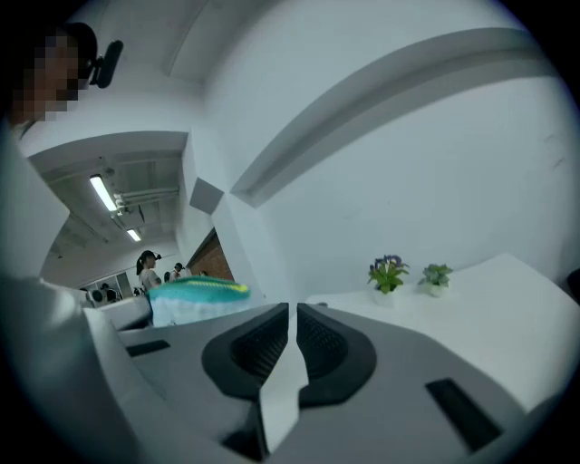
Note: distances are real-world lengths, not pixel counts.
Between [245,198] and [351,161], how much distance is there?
71.4cm

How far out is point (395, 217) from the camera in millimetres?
450

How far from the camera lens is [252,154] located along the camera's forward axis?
624 mm

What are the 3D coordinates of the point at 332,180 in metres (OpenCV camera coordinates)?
(0.176, -0.241, 0.574)

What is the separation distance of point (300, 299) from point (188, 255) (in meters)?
3.30

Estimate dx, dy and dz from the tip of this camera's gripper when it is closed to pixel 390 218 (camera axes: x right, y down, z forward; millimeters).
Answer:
(385, -116, 358)

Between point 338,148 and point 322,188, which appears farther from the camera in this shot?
point 322,188

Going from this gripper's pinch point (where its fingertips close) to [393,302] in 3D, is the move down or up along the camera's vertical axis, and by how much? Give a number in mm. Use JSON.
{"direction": "down", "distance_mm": 130}

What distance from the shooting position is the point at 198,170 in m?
0.74

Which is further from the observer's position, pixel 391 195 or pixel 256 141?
pixel 256 141

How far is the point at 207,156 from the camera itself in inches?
31.25

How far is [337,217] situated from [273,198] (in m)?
0.42

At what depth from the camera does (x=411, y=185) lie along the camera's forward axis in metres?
0.39

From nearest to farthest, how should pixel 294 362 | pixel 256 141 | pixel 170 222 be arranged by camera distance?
pixel 294 362, pixel 256 141, pixel 170 222

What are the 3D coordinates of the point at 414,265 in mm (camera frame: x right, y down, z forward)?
(484, 119, 432)

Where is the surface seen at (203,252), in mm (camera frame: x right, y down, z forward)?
(-1722, 337, 2373)

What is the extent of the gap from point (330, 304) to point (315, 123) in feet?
2.47

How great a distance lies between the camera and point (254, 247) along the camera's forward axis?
878 mm

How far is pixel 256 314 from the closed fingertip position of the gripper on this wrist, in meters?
0.03

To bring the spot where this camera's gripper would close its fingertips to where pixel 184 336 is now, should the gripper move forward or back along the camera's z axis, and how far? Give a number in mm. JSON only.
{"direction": "back", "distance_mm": 61}

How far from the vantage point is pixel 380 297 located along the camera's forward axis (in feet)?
1.08

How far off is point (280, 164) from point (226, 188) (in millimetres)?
406

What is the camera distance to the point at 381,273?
322 millimetres

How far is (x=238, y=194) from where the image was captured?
2.949 feet

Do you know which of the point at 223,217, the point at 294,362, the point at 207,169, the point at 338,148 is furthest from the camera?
the point at 223,217

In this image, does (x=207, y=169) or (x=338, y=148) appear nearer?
(x=338, y=148)

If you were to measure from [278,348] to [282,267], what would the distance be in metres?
0.87
